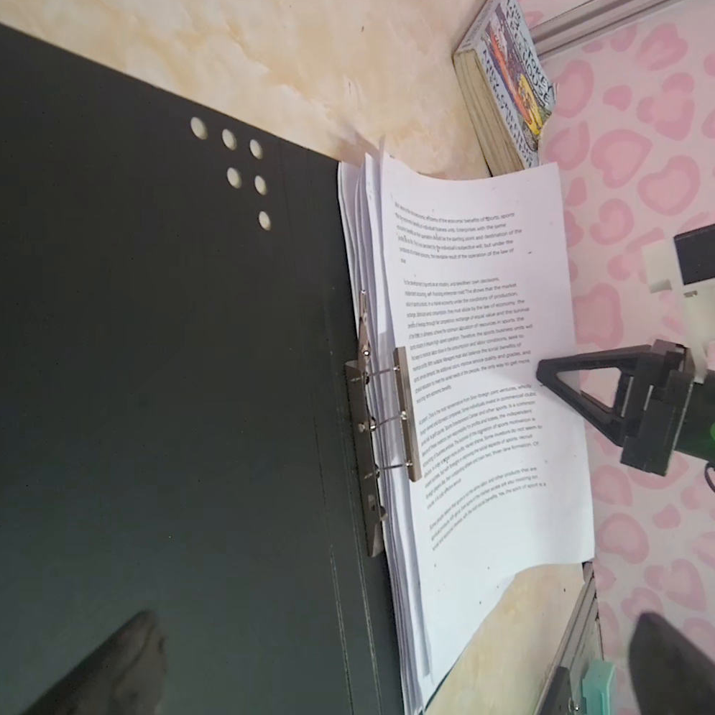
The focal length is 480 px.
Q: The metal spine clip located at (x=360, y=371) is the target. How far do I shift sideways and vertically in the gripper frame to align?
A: 0.6in to the left and 1.2in down
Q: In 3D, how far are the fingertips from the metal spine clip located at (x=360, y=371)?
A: 6.8in
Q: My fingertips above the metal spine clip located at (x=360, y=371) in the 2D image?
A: no
